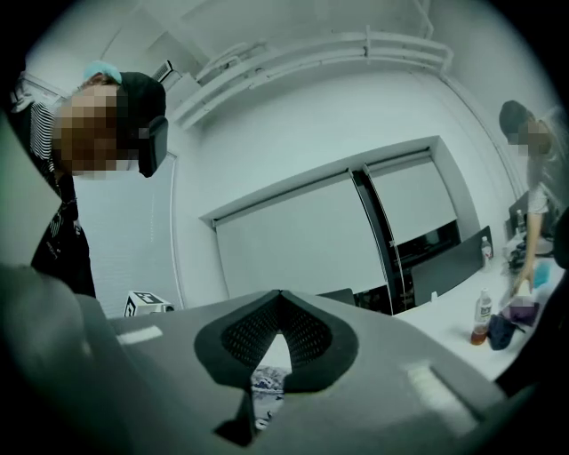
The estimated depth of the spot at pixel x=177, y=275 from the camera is 79 centimeters.
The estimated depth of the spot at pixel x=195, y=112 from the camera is 98 centimeters.
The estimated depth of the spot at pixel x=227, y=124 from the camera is 121 centimeters.
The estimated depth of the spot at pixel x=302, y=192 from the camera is 99 centimeters.
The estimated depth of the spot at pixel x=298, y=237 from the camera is 96 centimeters.
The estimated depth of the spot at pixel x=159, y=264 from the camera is 70 centimeters.
